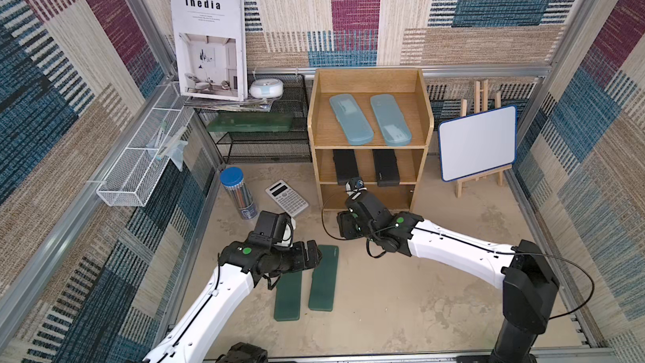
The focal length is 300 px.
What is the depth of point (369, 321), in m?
0.84
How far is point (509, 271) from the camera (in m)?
0.46
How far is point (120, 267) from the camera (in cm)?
74.3
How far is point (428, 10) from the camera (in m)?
0.83
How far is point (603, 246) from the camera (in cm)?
80.0
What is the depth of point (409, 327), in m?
0.83
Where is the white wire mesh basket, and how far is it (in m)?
(132, 180), 0.719 m
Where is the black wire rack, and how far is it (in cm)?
(233, 146), 118.3 cm
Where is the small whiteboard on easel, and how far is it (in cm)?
(470, 145), 100.5 cm
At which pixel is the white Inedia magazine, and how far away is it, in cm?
(210, 21), 77.2 cm
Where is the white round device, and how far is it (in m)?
(263, 87), 0.885 m
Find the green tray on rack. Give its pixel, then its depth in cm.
(224, 121), 100.9 cm
